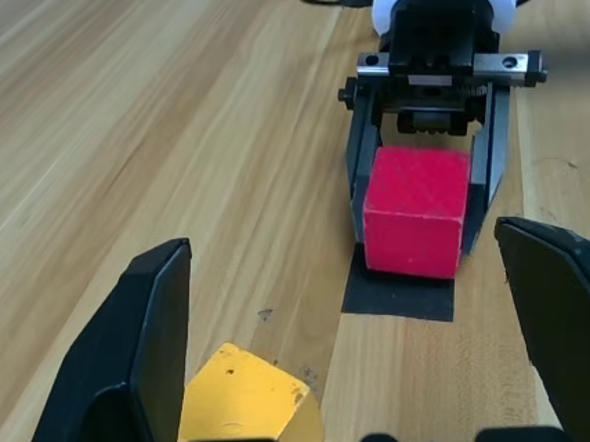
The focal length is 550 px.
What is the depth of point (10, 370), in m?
0.259
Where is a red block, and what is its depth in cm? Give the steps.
Position in the image: (417, 194)
Edge pixels: (406, 273), (421, 150)
Size in the image = √((421 - 406)² + (273 - 150)²) = 124 px
True size ≈ 5.5 cm
Depth = focal length × true size / size in the image = 550 × 5.5 / 124 = 24.4 cm
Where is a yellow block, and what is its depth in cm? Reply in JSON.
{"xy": [239, 398], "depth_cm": 18.6}
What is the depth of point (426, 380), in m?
0.220
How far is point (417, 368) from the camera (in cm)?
22.4
